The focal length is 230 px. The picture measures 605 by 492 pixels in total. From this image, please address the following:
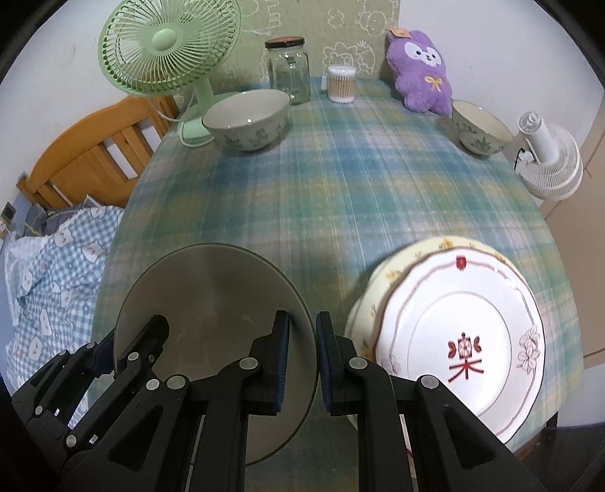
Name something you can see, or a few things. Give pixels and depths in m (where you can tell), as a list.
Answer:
- large leaf-patterned bowl [247,119]
- glass jar [289,74]
- small white fan [548,159]
- plaid tablecloth [340,189]: 0.268 m
- smaller matching bowl [480,127]
- green fan [169,57]

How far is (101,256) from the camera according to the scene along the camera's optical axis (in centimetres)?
52.0

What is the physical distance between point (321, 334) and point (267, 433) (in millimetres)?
63

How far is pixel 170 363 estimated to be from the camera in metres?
0.132

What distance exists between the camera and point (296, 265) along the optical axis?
8.90 inches

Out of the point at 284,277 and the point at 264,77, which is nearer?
the point at 284,277

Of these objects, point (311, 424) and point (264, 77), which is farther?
point (264, 77)

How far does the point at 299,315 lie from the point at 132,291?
106mm

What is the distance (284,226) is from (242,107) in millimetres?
220

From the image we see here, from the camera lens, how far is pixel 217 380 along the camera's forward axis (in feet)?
0.220

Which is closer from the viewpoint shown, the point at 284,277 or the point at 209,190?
the point at 284,277

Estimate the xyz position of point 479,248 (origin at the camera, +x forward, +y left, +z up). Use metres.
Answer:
(0.170, -0.166, 0.011)

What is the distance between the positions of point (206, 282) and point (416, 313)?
0.501 feet

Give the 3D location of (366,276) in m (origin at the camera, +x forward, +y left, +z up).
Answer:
(0.215, -0.062, -0.017)

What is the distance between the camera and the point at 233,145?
0.276 metres

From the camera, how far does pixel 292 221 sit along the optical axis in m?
0.250

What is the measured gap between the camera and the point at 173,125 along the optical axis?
41.1 centimetres

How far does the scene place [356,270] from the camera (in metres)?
0.220
